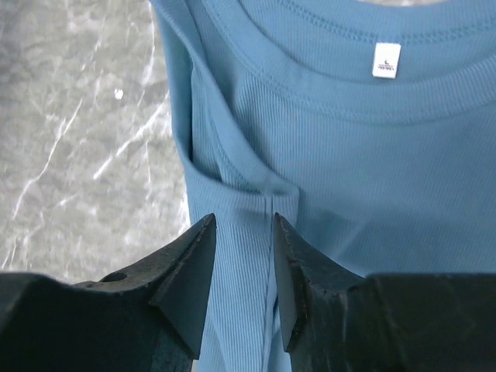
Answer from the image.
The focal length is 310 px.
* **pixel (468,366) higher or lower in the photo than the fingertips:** lower
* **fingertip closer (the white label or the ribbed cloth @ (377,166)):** ribbed cloth
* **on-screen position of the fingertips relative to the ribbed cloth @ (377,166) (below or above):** below
